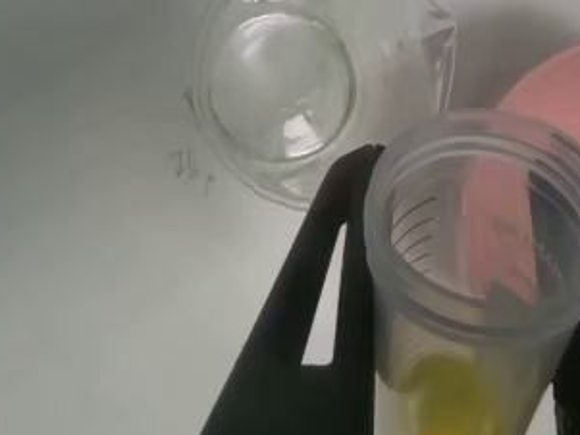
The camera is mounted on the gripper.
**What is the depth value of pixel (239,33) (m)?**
about 0.283 meters

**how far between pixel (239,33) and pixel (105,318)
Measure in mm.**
about 140 millimeters

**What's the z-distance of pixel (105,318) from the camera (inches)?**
about 11.7 inches

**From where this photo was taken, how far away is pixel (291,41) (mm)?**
about 285 millimeters

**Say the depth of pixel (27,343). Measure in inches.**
about 11.6 inches

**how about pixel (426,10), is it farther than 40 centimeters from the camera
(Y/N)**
N

